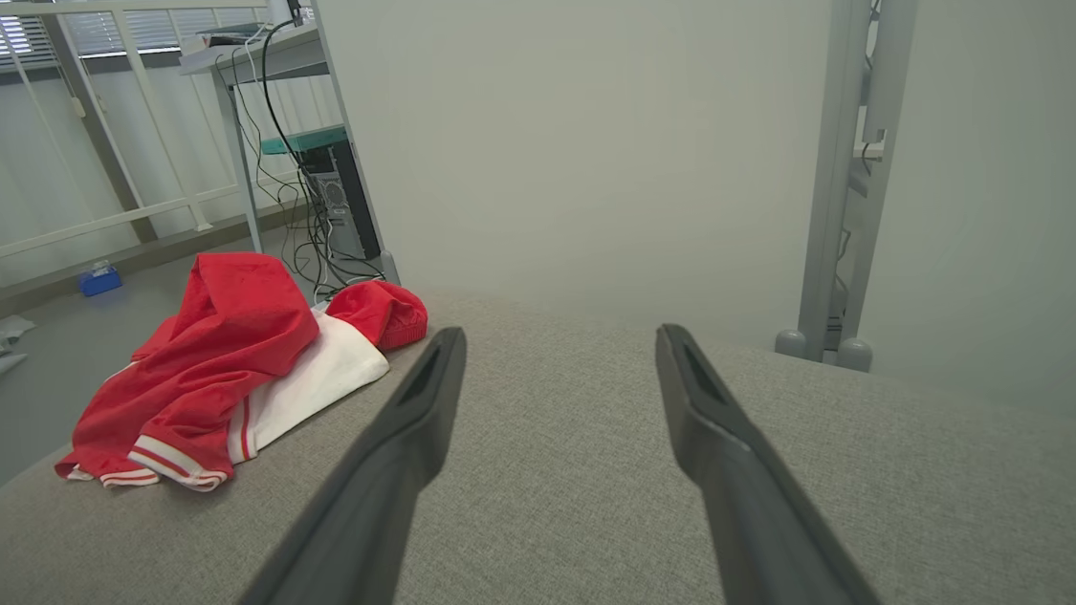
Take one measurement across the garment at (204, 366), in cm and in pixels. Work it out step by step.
Real span ≈ 19.6 cm
Opposite edges: (132, 484), (272, 257)
Span in pixels = √((272 - 132)² + (484 - 257)²) = 267 px
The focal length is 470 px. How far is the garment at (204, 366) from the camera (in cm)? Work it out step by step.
Depth = focal length × real span / span in pixels = 470 × 19.6 / 267 = 34.5 cm
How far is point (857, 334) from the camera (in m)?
0.607
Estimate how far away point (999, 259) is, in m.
0.479
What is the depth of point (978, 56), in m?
0.425
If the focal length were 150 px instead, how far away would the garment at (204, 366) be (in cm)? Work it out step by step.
Depth = focal length × real span / span in pixels = 150 × 19.6 / 267 = 11.0 cm
